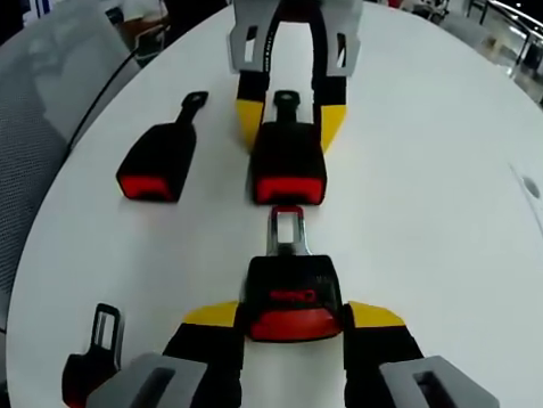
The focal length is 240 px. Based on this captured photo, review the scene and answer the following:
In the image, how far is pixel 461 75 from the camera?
37.3 centimetres

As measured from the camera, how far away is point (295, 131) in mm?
184

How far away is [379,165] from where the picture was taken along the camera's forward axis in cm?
20.1

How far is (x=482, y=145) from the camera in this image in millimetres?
228

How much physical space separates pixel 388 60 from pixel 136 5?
1821mm

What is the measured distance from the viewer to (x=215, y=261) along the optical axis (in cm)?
15.3

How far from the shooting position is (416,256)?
151mm

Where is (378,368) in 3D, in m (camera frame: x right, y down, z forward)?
(0.030, 0.049, 0.054)

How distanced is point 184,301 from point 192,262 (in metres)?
0.027

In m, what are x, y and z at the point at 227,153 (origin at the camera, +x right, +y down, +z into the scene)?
(-0.039, -0.044, 0.208)

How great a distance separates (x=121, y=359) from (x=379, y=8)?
1468mm

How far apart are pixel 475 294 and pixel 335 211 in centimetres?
13.7

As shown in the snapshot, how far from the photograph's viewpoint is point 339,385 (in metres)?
0.108

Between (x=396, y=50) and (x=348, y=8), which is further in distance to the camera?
(x=396, y=50)

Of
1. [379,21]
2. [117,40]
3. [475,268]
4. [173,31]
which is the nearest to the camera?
[475,268]

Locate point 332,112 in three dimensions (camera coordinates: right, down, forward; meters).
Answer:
(0.048, -0.072, 0.177)

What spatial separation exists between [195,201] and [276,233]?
68 mm

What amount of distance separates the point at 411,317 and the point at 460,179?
6.17 inches

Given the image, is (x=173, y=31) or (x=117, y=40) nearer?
(x=117, y=40)

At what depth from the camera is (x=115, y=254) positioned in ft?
0.498

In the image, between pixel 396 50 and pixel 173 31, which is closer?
pixel 396 50

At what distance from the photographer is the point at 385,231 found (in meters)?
0.164

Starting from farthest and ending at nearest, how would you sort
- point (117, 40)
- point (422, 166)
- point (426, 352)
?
point (117, 40)
point (422, 166)
point (426, 352)
